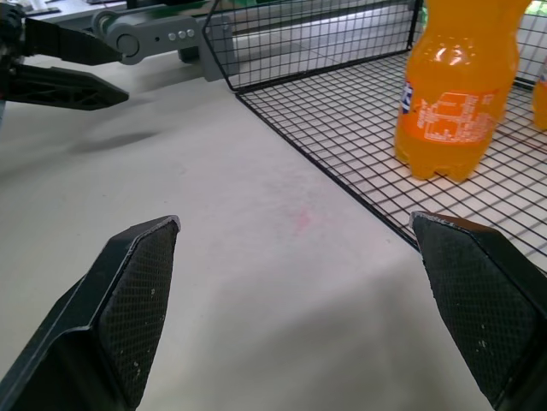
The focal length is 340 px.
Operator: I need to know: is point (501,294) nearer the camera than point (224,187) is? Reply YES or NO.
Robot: YES
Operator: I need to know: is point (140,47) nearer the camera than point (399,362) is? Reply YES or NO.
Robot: NO
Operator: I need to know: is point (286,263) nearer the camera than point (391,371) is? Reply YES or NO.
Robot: NO
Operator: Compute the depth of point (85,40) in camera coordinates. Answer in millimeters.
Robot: 293 mm
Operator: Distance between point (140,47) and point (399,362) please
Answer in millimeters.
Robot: 363 mm
